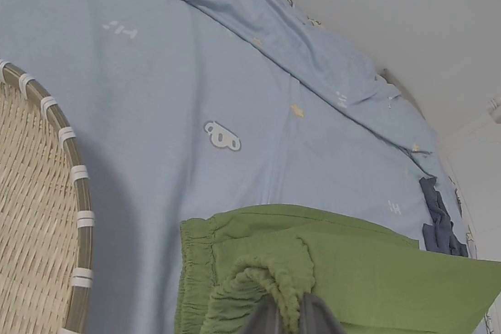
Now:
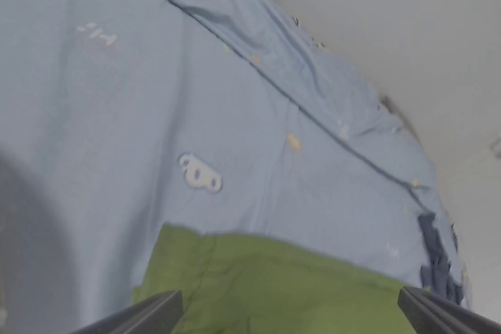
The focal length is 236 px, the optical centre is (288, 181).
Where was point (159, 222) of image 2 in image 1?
[196, 172]
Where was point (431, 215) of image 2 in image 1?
[433, 179]
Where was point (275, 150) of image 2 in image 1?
[281, 118]
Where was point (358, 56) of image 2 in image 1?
[354, 31]
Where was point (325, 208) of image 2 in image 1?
[329, 166]
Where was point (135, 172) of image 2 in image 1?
[172, 137]
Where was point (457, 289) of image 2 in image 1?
[461, 247]
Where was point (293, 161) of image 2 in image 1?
[298, 127]
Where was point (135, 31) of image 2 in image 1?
[151, 25]
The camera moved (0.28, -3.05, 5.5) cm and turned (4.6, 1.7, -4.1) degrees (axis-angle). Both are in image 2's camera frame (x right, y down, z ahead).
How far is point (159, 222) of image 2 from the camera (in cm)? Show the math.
Match in image 1: (196, 172)
Lens distortion: too large to triangulate
Depth ~ 18.0 cm
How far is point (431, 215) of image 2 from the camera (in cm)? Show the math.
Match in image 1: (433, 179)
Lens distortion: too large to triangulate
Depth ~ 76.3 cm
